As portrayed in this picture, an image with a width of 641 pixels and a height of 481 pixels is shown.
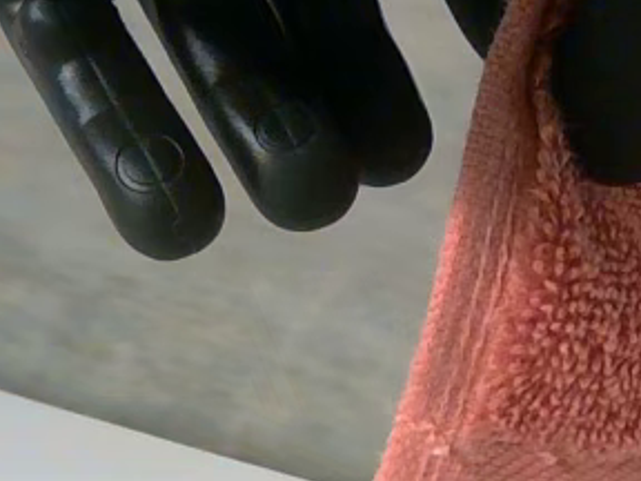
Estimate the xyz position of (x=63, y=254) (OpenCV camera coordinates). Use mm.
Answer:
(-203, 12, 715)

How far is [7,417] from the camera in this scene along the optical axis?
691 mm

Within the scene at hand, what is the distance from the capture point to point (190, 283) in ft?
2.411

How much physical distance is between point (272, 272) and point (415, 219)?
0.130 m

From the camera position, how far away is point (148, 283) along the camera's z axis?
73.0cm

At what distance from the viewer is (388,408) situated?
2.594ft

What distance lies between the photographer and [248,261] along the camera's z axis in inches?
29.06

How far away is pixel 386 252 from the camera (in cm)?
75.3

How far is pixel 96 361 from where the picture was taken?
2.424 ft

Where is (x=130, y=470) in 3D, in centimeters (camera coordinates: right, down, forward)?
(-14.4, 17.6, 68.0)

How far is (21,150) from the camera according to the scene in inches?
27.22

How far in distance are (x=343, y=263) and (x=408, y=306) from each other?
71mm

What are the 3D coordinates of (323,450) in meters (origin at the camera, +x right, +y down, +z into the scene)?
(0.004, 0.189, 0.787)

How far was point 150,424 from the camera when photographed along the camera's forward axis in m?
0.758
